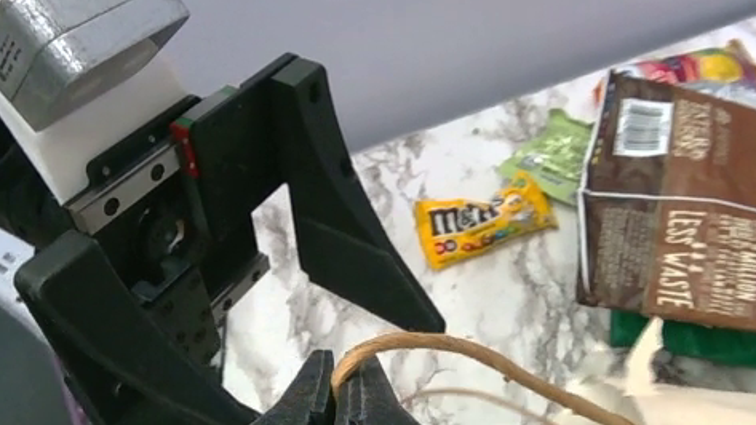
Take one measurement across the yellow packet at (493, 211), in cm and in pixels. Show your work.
Real size ≈ 11.9 cm
Opposite edges: (419, 239), (543, 193)
Apparent size = √((543 - 419)² + (239 - 193)²) = 132 px
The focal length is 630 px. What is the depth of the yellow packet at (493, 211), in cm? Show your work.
Distance from the camera = focal length × real size / apparent size = 630 × 11.9 / 132 = 56.8 cm
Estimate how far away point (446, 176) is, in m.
0.651
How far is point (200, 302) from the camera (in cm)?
24.1
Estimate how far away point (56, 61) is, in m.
0.146
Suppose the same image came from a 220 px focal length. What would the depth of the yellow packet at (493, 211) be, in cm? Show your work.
Distance from the camera = focal length × real size / apparent size = 220 × 11.9 / 132 = 19.8 cm
